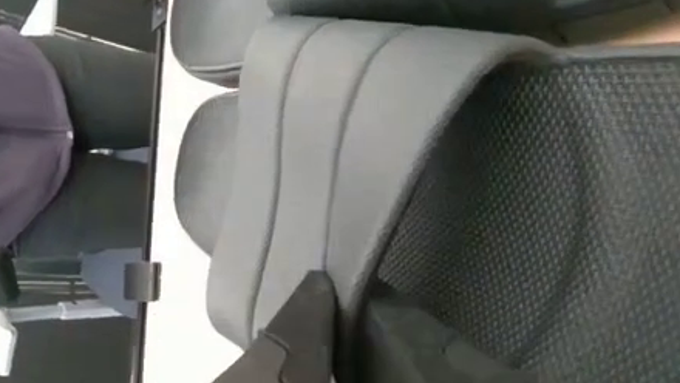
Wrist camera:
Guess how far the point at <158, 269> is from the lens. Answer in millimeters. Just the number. 318
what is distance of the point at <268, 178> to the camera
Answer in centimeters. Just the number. 12.3
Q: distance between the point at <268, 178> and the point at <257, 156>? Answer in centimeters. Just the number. 0.8
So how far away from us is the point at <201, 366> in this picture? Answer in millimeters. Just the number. 274
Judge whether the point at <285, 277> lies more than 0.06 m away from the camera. Yes.
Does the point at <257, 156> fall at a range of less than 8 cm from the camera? No.
